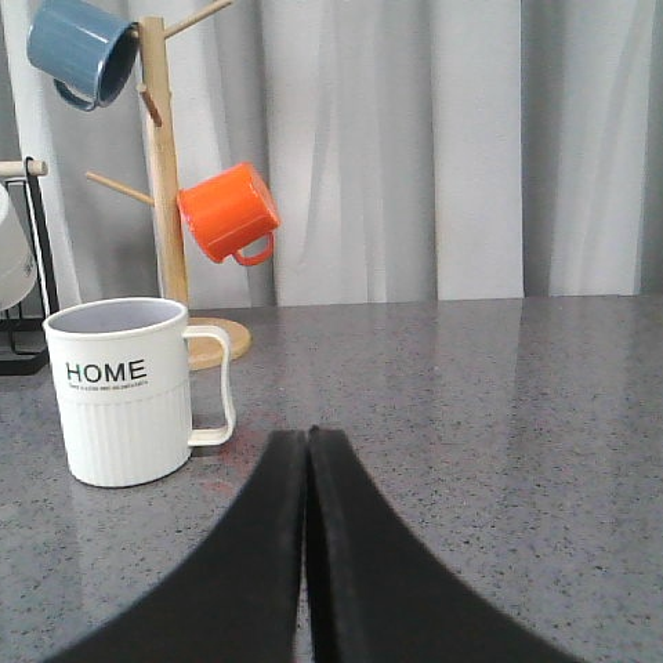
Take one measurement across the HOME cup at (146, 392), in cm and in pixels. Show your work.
Real span ≈ 11.9 cm
Edges: (130, 297), (161, 476)
Apparent span = √((161 − 130)² + (476 − 297)²) = 182 px
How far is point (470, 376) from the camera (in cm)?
55.0
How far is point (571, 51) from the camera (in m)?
0.680
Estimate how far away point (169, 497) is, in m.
0.391
